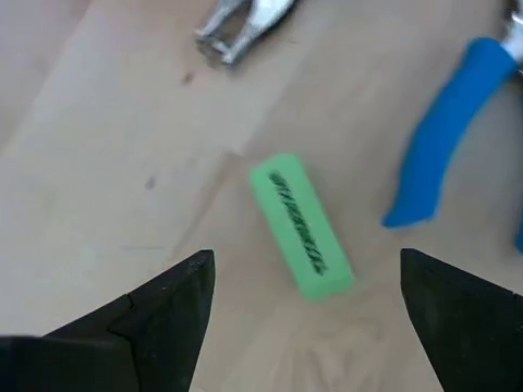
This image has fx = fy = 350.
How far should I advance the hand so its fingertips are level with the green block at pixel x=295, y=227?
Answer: Estimated 3.4 centimetres.
